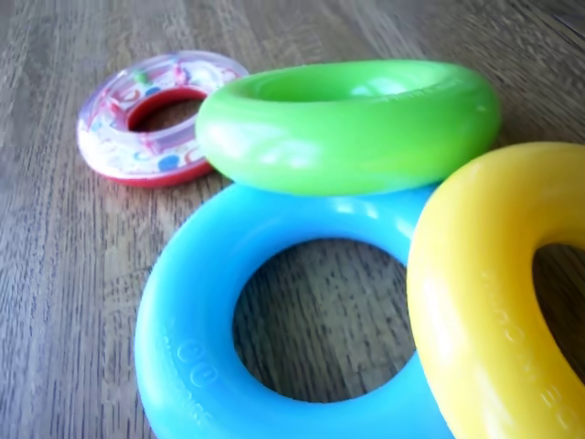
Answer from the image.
Is it more than 3 inches from the camera to pixel column 84, row 402? Yes or no?
Answer:
yes
How far does pixel column 289, row 339 lie from the point of view of this shot?
Answer:
~6 inches
Looking at this photo, what's the depth of pixel column 64, row 385?
Answer:
~6 inches
How far from the camera would you say pixel column 379, row 341 is?
Answer:
~6 inches
How far do you reckon pixel column 379, row 341 is from pixel column 64, row 385?
Answer:
~4 inches
Please tell me the depth of pixel column 332, row 273 as seen from the camera.
Answer:
~7 inches
Compute the depth of pixel column 102, row 372 in camera coordinates.
Answer:
~6 inches
Estimate the camera's range to pixel column 356, row 285.
Answer:
~7 inches
